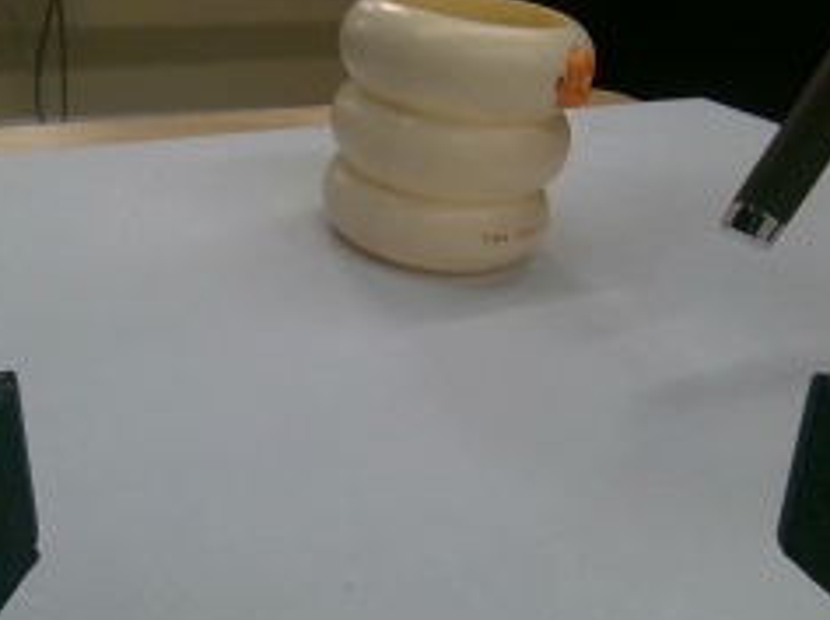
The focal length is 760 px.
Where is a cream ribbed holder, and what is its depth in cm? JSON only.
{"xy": [467, 61], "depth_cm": 27.4}
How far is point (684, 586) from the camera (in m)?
0.199
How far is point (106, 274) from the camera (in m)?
0.298
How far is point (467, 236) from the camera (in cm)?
31.1
